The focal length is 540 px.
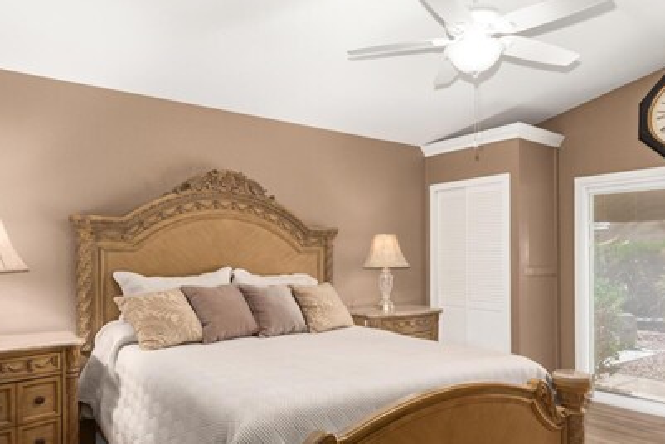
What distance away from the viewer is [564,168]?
15.8 feet

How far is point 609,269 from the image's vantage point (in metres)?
4.54

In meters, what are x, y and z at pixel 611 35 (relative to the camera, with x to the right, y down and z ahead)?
(1.89, -1.27, 3.61)

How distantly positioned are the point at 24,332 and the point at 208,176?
151 centimetres

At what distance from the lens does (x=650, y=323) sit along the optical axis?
4237 mm

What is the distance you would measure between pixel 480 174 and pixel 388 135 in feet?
2.99

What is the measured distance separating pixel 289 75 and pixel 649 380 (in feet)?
12.2

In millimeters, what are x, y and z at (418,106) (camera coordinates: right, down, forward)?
(736, -978, 4545)

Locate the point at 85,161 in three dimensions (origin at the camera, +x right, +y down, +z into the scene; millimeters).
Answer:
(-1581, -387, 3476)

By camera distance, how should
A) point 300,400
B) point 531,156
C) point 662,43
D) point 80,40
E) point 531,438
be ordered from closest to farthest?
point 300,400
point 531,438
point 80,40
point 662,43
point 531,156

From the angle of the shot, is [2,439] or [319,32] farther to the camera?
[319,32]

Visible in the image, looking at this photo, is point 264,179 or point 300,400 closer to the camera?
point 300,400

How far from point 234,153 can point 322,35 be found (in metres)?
1.20

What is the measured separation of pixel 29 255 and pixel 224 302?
123 cm

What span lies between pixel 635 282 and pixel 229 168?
11.2 ft

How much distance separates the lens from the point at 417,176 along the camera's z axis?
17.4ft

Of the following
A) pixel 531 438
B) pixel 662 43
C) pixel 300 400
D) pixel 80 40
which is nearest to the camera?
pixel 300 400

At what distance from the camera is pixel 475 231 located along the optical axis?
189 inches

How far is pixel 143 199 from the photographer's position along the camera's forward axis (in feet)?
12.1

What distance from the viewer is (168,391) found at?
2.26 meters

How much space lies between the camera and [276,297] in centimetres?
340

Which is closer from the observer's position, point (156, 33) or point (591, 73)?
point (156, 33)

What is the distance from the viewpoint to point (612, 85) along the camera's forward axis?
4399 millimetres
